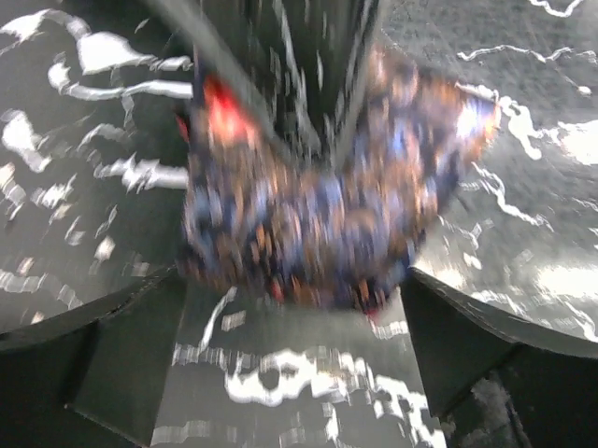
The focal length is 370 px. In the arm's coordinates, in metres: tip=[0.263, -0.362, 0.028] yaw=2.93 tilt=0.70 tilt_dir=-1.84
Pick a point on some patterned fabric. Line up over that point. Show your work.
Patterned fabric: pixel (314, 237)
Where the gripper would land: (294, 263)
Offset right in the picture ≈ 0.001 m
Offset up in the picture ≈ 0.027 m
Picture right, in the arm's axes = (cos(yaw), sin(yaw)) = (cos(2.93), sin(2.93)) = (-0.978, 0.210)
Picture up, in the arm's axes = (-sin(yaw), cos(yaw)) = (-0.210, -0.978)
Move = offset right × picture right + offset up × picture up = 0.001 × (-0.978, 0.210) + 0.027 × (-0.210, -0.978) = (-0.007, -0.026) m
Target = tip + move = (0.263, -0.362) + (-0.007, -0.026) = (0.256, -0.388) m
Distance to move = √((-0.007)² + (-0.026)²) = 0.027 m
Lined up before the move (within 0.02 m)? 0.027 ≥ 0.02, so no
